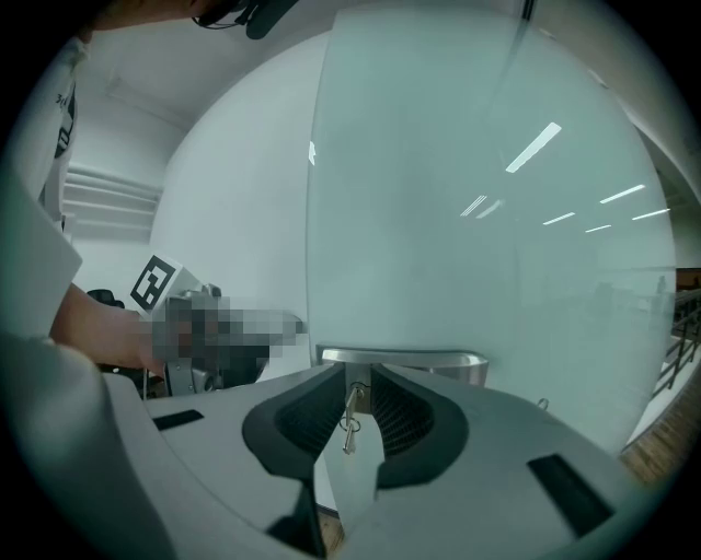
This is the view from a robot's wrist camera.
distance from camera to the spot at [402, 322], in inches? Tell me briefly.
The distance between the lens and the spot at [402, 322] is 6.0 inches.

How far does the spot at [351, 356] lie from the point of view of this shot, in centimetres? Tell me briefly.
The distance between the lens and the spot at [351, 356] is 15.3 centimetres.

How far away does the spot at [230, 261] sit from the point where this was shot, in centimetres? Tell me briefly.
Looking through the camera, the spot at [230, 261] is about 21.4 centimetres away.

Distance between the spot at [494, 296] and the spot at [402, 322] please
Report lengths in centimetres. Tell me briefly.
The spot at [494, 296] and the spot at [402, 322] are 9.8 centimetres apart.

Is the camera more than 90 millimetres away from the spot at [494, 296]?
Yes.

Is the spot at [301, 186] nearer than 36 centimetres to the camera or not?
Yes.

